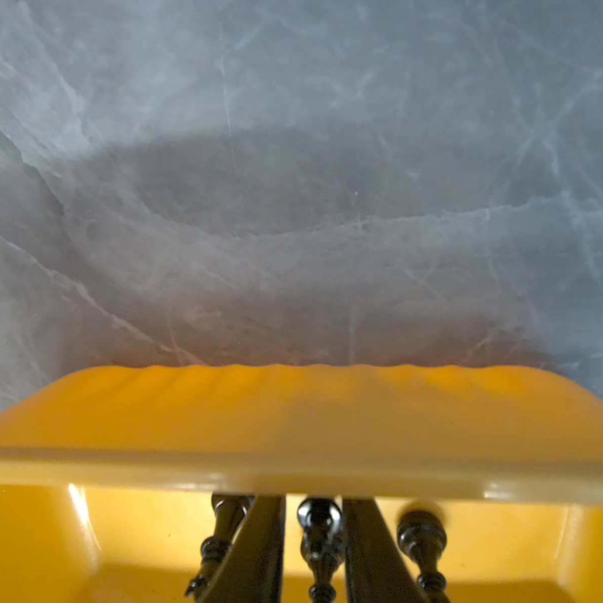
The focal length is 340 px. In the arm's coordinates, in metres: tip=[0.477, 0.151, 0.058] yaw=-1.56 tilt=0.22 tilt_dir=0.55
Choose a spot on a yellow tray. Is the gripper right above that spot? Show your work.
Yellow tray: pixel (58, 505)
Where the gripper would land: (320, 399)
Offset right in the image ~ -0.113 m
Offset up in the image ~ -0.051 m
Image right, in the arm's axes = (cos(yaw), sin(yaw)) = (cos(-1.56), sin(-1.56)) = (0.011, -1.000)
Image up, in the arm's axes = (-sin(yaw), cos(yaw)) = (1.000, 0.011)
Move = offset right * image right + offset up * image up = -0.113 * (0.011, -1.000) + (-0.051) * (1.000, 0.011) = (-0.052, 0.112) m
Target = tip + move = (0.477, 0.151) + (-0.052, 0.112) = (0.425, 0.263) m
Length of the move = sqrt((-0.052)**2 + 0.112**2) = 0.123 m
Lined up (within 0.02 m)? 0.123 >= 0.02, so no
